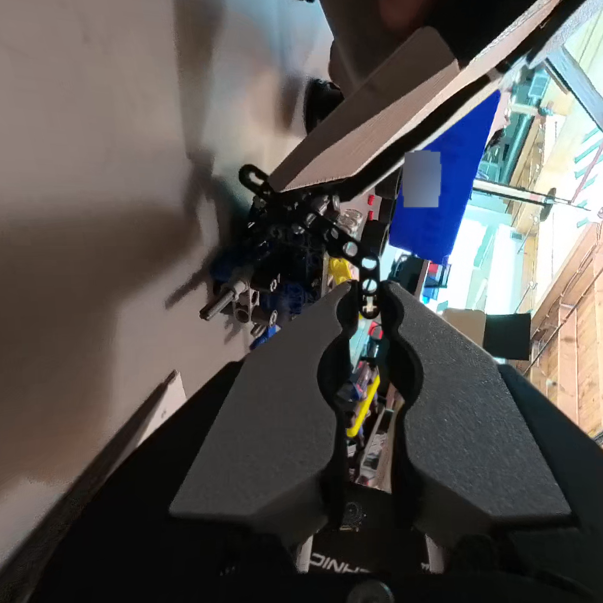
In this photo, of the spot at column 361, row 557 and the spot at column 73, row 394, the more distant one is the spot at column 361, row 557.
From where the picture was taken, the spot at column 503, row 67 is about 6.4 inches away.
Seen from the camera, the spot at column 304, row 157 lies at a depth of 5.1 inches.
